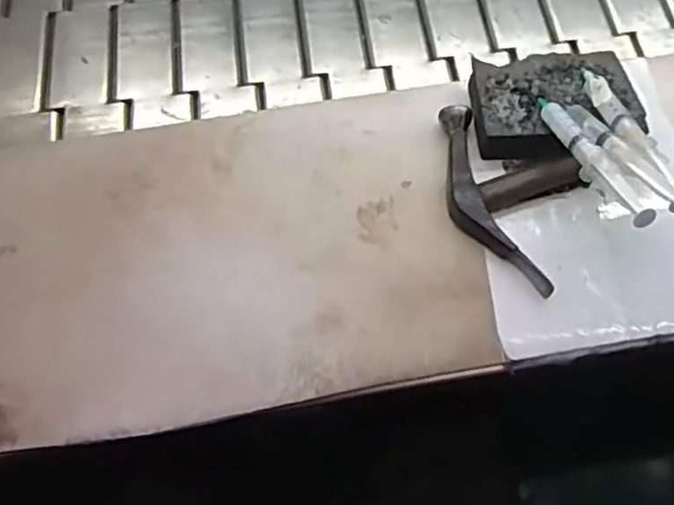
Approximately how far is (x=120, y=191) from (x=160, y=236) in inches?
2.42

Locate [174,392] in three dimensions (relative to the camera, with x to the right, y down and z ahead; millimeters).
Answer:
(-113, 97, 490)

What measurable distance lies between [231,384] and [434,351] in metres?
0.148

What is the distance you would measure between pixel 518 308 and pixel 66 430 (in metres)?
0.337

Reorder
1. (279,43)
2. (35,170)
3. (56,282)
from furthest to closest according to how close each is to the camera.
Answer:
(279,43), (35,170), (56,282)

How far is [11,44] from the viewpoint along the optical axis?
0.703m

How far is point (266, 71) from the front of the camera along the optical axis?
2.199 feet

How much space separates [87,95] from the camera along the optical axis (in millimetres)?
675

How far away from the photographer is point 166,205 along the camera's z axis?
0.551 meters

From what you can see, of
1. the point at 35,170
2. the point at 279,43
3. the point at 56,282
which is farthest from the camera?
the point at 279,43

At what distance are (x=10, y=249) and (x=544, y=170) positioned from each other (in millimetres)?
429

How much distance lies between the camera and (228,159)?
22.28 inches

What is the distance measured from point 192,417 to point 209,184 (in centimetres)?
18.4

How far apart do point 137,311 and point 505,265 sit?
27.7 cm

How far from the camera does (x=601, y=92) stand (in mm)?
522

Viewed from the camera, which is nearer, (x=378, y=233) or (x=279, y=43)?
(x=378, y=233)

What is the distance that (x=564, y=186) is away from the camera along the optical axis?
0.539m

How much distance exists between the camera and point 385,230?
20.98 inches

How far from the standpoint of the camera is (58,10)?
724 mm

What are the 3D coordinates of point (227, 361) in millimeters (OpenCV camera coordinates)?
(-78, 77, 499)

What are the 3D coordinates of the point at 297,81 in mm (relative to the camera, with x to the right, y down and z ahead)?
(-38, -172, 669)

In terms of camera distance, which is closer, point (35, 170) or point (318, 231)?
point (318, 231)

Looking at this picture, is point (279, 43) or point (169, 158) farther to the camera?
point (279, 43)
